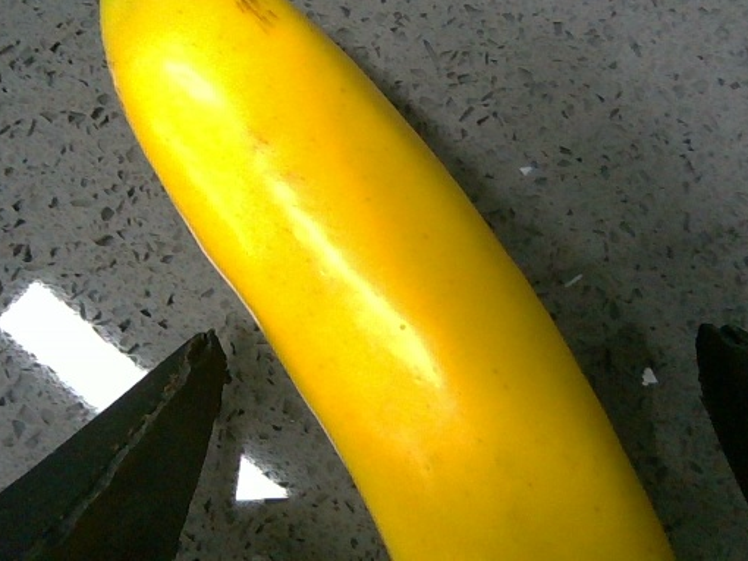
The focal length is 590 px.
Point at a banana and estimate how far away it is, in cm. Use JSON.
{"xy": [445, 385], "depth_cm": 7.7}
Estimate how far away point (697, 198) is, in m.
0.127
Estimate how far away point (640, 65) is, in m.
0.133
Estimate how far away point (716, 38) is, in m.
0.136
